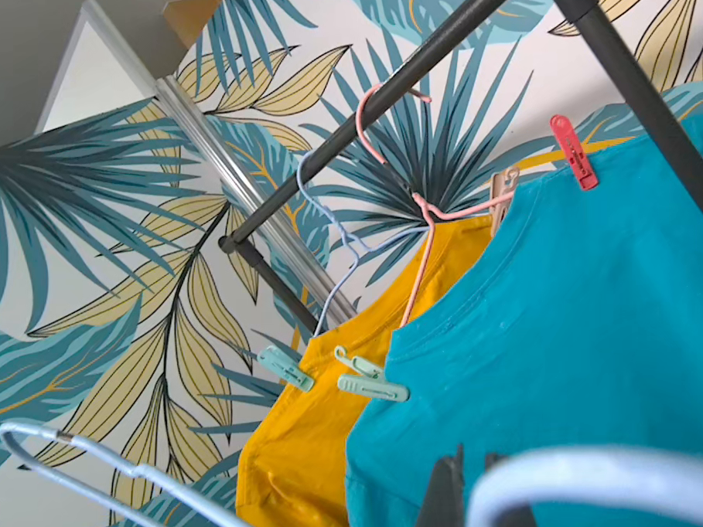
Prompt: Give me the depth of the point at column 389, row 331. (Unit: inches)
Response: 20.0 in

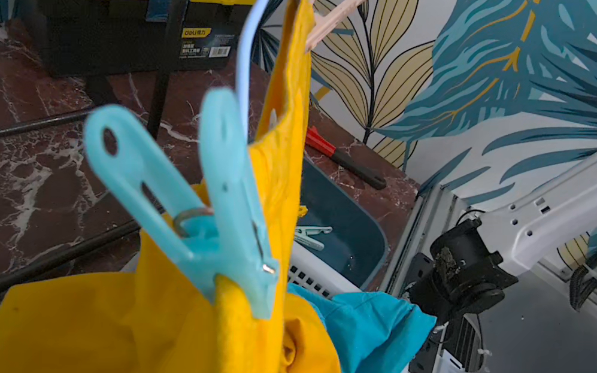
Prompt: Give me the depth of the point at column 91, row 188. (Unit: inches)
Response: 19.1 in

